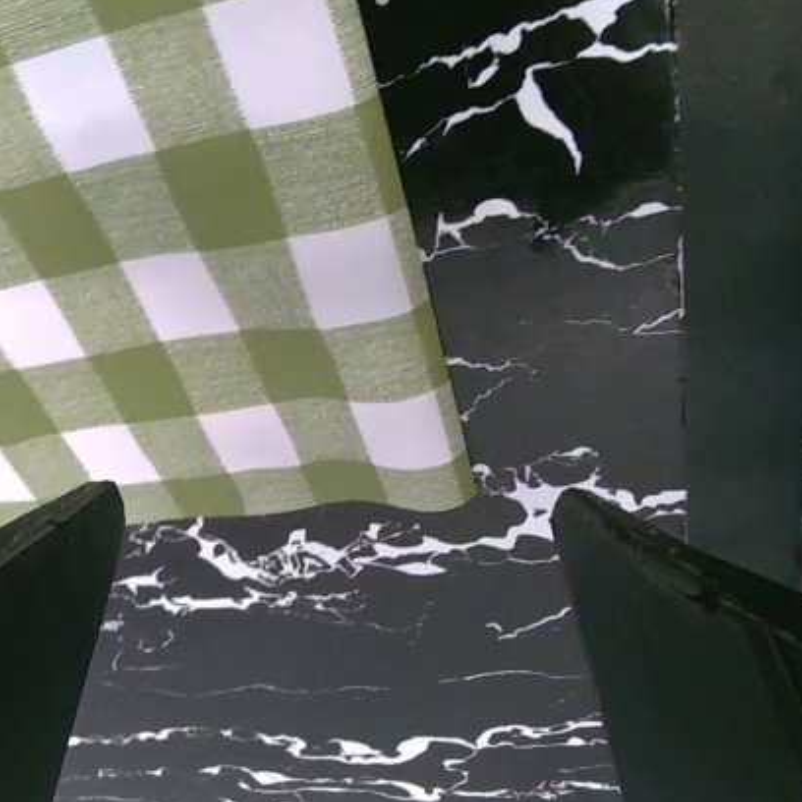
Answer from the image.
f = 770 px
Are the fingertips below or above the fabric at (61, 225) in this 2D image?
The fingertips appear below the fabric at (61, 225) in the 2D image.

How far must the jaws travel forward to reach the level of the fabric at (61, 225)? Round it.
0.07 m along the approach axis.

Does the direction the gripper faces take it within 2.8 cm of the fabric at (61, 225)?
no

